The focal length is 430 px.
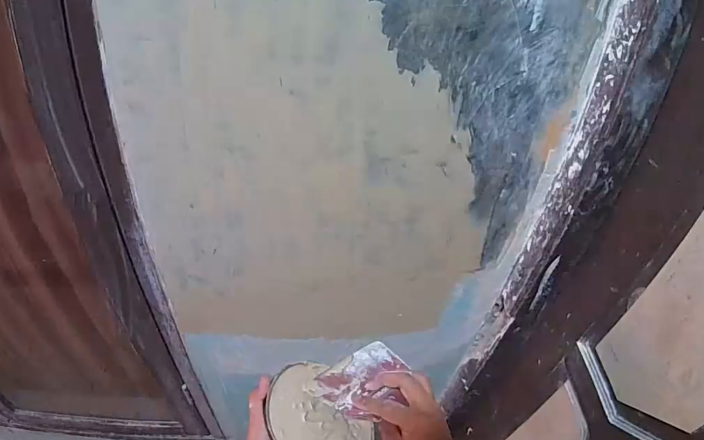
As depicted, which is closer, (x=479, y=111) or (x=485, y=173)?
(x=479, y=111)

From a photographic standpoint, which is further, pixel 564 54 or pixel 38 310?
pixel 38 310

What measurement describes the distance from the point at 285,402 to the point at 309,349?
0.334 metres

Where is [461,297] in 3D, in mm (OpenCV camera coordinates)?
(195, 135, 739)

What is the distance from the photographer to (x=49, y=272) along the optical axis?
924 mm

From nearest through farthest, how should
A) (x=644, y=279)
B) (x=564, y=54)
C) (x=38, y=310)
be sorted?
(x=564, y=54)
(x=644, y=279)
(x=38, y=310)

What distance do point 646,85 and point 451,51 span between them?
0.827ft

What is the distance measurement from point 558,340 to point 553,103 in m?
0.427

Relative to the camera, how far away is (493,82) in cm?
46.5

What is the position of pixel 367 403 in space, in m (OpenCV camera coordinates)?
(0.017, 0.198, 0.435)

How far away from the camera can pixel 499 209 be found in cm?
60.7

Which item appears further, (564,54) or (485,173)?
(485,173)

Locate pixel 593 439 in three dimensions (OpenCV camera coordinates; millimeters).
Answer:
(405, 351, 558)

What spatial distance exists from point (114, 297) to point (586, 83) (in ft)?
2.570

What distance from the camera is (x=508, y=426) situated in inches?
32.78

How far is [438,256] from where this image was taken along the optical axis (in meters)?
0.659

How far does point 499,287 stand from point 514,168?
10.21 inches

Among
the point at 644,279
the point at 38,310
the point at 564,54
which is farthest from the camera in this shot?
the point at 38,310

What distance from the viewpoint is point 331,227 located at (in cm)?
58.8

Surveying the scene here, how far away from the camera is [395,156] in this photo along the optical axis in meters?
0.524

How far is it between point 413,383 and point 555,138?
36.8 cm

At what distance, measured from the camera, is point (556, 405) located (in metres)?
0.677

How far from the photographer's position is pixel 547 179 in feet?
1.880
